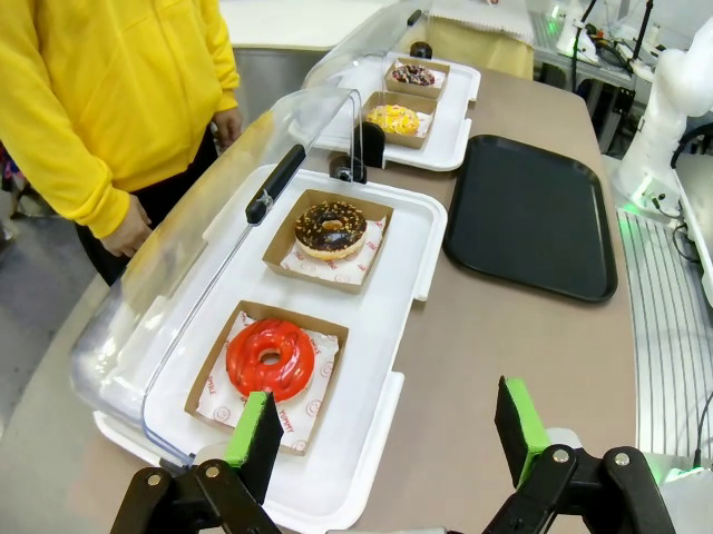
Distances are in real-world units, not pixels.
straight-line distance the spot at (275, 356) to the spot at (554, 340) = 33 cm
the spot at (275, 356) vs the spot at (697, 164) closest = The spot at (275, 356)
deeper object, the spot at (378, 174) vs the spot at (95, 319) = The spot at (378, 174)
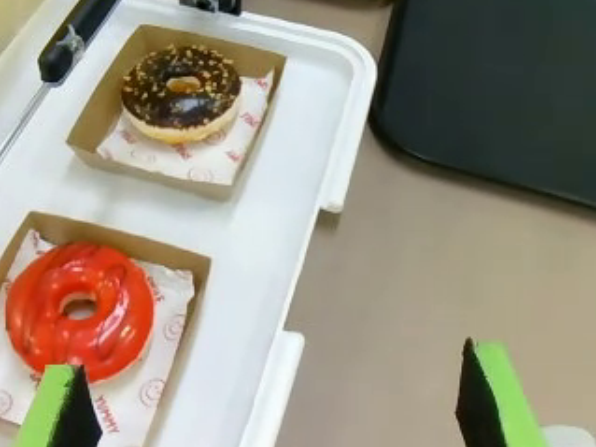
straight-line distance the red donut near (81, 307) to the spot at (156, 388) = 7 cm
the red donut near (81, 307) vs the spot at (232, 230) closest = The red donut near (81, 307)
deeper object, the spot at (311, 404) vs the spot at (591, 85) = The spot at (591, 85)
